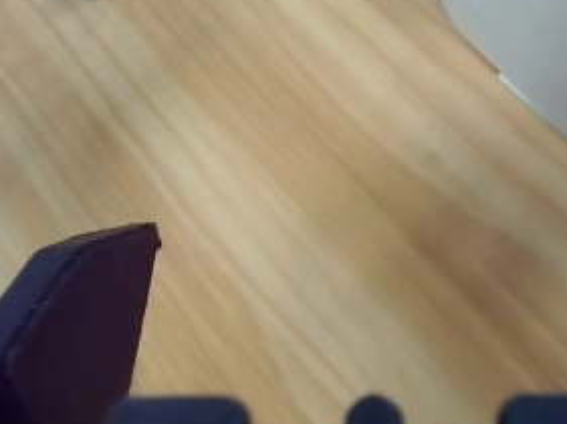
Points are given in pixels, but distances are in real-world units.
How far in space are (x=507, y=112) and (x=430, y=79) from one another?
0.153ft

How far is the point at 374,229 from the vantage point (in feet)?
1.047

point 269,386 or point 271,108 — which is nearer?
point 269,386

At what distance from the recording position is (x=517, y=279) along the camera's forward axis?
28.7cm

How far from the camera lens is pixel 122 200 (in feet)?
1.235

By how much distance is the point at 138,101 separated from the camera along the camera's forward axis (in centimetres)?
39.1

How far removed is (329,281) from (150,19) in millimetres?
209

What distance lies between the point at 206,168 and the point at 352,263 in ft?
0.347

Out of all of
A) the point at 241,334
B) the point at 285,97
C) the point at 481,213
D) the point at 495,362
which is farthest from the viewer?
the point at 285,97

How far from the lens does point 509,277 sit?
0.288 metres

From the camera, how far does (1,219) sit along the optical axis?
40.2 cm

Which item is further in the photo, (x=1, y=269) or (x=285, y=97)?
(x=1, y=269)

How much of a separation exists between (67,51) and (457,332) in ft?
1.004

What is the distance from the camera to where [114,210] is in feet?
1.237

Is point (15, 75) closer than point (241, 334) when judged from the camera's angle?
No

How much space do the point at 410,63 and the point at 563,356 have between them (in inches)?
7.03

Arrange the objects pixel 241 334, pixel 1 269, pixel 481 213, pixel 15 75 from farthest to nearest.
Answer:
1. pixel 15 75
2. pixel 1 269
3. pixel 241 334
4. pixel 481 213

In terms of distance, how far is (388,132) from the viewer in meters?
0.331

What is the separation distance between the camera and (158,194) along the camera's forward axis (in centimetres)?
36.9

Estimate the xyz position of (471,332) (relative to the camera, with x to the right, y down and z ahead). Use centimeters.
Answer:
(9.3, 6.0, 28.8)

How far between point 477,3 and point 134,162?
21.7 cm

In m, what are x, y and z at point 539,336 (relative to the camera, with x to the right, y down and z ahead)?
(0.125, 0.060, 0.276)

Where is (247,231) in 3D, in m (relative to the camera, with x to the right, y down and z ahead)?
(-0.020, 0.011, 0.343)
